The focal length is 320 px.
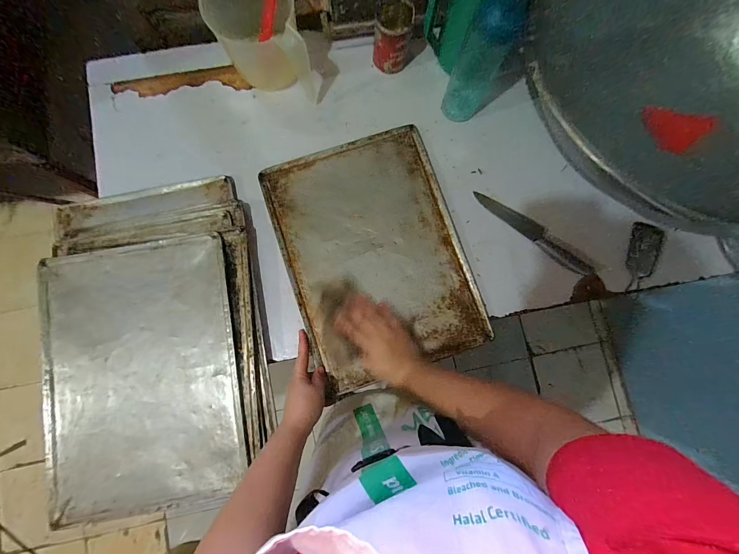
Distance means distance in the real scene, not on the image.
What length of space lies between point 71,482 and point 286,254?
1.694 ft

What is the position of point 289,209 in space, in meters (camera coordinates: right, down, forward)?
(-0.156, -0.133, 0.631)

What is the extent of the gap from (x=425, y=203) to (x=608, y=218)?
0.37 meters

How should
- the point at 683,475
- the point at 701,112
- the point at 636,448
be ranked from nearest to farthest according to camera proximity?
the point at 683,475, the point at 636,448, the point at 701,112

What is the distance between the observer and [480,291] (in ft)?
2.00

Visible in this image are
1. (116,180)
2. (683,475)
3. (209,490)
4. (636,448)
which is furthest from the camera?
(116,180)

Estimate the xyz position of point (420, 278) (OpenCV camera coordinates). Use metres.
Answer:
(0.096, 0.003, 0.614)

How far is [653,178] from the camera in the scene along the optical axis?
842 mm

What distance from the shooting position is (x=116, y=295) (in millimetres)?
588

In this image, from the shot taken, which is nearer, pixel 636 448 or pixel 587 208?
pixel 636 448

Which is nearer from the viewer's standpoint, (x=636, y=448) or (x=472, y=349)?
(x=636, y=448)

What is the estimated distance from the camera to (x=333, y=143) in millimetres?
665

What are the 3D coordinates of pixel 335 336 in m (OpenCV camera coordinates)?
(-0.059, 0.104, 0.565)

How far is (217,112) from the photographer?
662mm

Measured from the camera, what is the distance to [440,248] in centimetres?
61.8

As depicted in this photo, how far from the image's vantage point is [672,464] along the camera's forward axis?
240mm

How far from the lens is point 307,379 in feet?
1.79

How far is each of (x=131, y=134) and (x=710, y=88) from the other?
120.5 cm

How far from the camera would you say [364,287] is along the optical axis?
60.3cm

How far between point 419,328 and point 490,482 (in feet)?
1.22

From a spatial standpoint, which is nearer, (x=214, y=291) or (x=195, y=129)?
(x=214, y=291)

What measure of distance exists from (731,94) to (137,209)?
1195mm

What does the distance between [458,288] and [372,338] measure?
0.19 m
